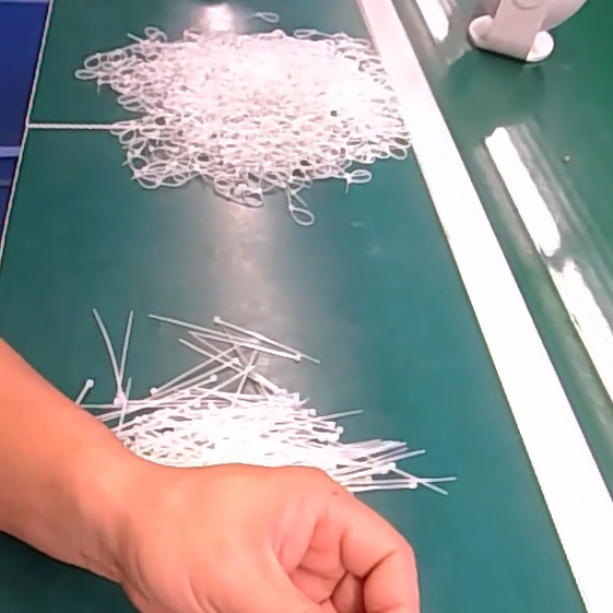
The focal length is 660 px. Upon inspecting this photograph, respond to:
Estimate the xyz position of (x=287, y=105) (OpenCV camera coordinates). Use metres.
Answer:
(-0.019, -0.182, 0.621)

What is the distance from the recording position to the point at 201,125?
59.5cm

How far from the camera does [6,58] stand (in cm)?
110.3

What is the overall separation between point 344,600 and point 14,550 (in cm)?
18.3

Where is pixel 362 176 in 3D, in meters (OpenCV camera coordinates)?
(0.046, -0.112, 0.591)

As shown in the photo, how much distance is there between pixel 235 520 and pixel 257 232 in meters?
0.322

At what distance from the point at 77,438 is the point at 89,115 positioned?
0.424 metres

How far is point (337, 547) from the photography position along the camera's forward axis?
246mm

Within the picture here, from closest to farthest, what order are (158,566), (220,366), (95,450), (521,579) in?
(158,566), (95,450), (521,579), (220,366)

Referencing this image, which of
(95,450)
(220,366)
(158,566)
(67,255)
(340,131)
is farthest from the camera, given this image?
(340,131)

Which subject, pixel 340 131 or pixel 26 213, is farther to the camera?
pixel 340 131

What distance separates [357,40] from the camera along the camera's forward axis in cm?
74.2

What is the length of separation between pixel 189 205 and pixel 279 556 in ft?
1.178

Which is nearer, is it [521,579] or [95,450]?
[95,450]

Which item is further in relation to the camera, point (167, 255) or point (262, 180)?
point (262, 180)

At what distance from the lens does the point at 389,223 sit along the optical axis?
0.549m

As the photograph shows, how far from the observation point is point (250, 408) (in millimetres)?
407

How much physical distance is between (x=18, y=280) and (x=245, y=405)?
19.3 centimetres

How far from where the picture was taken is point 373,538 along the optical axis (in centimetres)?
24.4

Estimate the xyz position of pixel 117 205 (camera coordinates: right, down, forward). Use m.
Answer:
(-0.153, -0.081, 0.526)

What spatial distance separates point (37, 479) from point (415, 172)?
0.436 meters

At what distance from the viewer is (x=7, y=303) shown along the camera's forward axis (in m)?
0.441

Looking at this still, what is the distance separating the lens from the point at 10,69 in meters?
1.113
